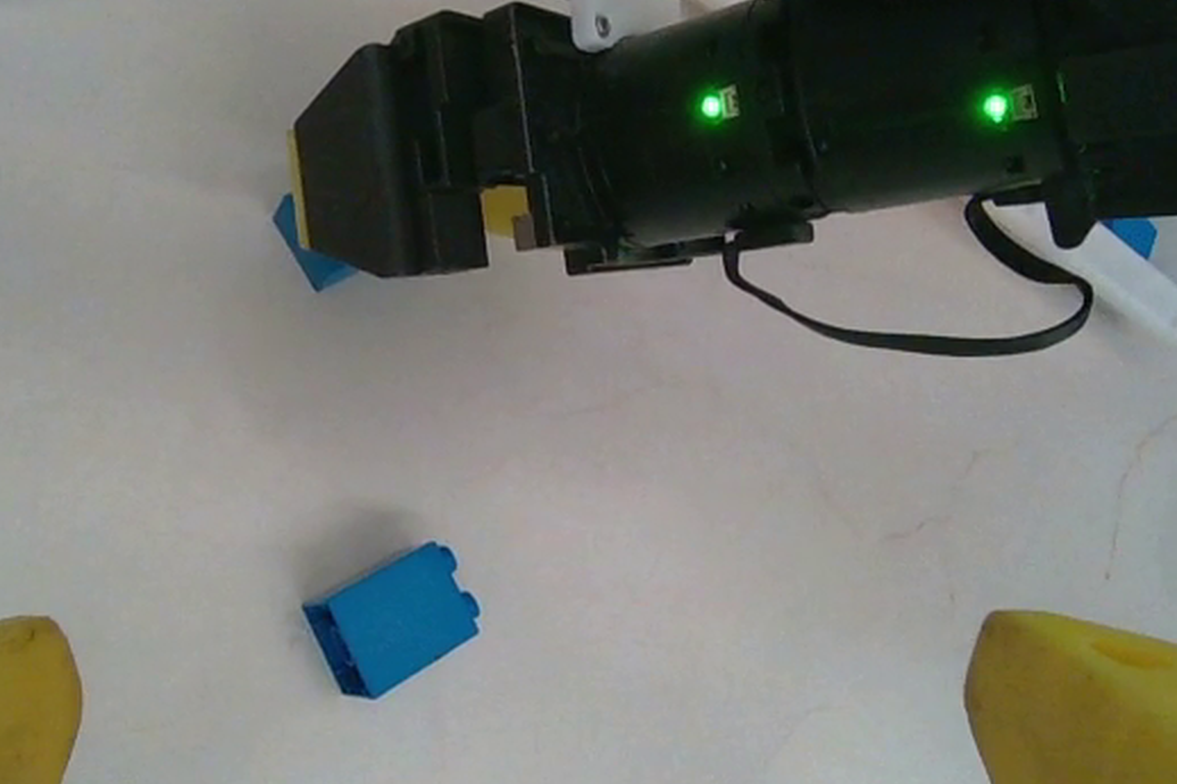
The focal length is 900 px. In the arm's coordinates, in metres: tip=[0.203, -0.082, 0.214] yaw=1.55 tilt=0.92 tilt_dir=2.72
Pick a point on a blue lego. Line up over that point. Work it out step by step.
Blue lego: pixel (405, 614)
Going straight down, the gripper lands at: (210, 672)
Gap right in the picture ≈ 0.050 m
Gap up in the picture ≈ 0.016 m
Picture right, in the arm's axes = (cos(yaw), sin(yaw)) = (cos(1.55), sin(1.55)) = (0.021, 1.000)
Picture up, in the arm's axes = (-sin(yaw), cos(yaw)) = (-1.000, 0.021)
Move = gap right * picture right + gap up * picture up = 0.050 * (0.021, 1.000) + 0.016 * (-1.000, 0.021) = (-0.015, 0.050) m
Target = tip + move = (0.203, -0.082) + (-0.015, 0.050) = (0.188, -0.032) m
Length of the move = sqrt((-0.015)^2 + 0.050^2) = 0.052 m
Already lined up (within 0.02 m)? 0.052 >= 0.02, so no
